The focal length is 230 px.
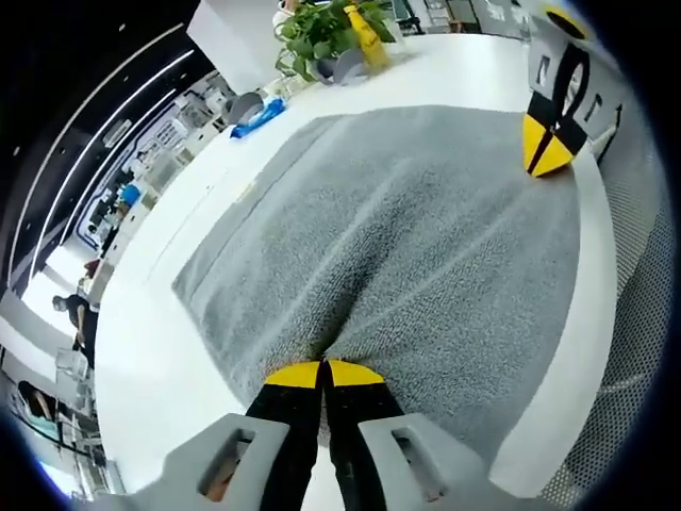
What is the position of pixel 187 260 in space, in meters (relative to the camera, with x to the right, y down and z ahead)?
(-0.202, 0.002, 0.270)

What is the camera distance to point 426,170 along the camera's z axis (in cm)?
16.0

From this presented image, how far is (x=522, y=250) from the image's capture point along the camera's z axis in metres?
0.096

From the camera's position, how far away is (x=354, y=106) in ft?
1.021

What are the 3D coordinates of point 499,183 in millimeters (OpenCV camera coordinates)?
(123, -55, 125)

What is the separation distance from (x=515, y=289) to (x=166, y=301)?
0.366m

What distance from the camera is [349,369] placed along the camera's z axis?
0.090m

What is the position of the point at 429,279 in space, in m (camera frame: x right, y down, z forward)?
(0.054, 0.011, 0.116)

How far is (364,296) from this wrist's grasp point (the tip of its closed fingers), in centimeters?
3.6

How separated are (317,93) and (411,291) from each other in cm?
58.4

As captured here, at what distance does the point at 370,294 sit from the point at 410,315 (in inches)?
1.06

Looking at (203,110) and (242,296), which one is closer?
(242,296)

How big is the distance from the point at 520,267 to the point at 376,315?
8.9cm

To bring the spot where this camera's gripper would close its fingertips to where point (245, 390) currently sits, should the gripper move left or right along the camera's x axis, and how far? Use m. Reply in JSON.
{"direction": "left", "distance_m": 0.055}

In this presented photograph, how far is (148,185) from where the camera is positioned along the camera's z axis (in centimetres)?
181.2

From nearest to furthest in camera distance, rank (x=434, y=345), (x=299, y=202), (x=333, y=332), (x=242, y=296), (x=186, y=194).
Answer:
(x=434, y=345), (x=333, y=332), (x=242, y=296), (x=299, y=202), (x=186, y=194)

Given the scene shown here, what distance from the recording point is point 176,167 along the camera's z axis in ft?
6.428

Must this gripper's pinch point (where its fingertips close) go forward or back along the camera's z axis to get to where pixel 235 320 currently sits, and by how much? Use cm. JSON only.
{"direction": "forward", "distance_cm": 4.1}

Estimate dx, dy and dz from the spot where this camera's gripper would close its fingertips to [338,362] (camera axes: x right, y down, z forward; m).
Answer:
(0.006, -0.002, -0.026)

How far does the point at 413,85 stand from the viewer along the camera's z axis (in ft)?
0.945

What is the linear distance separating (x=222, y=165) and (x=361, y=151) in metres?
0.378

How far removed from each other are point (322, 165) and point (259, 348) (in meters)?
0.189

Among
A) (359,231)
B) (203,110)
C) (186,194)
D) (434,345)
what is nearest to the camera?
(434,345)

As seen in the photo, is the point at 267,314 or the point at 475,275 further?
the point at 267,314

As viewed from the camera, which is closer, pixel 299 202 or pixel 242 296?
pixel 242 296

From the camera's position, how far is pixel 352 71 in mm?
392

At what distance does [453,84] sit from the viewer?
0.245 metres
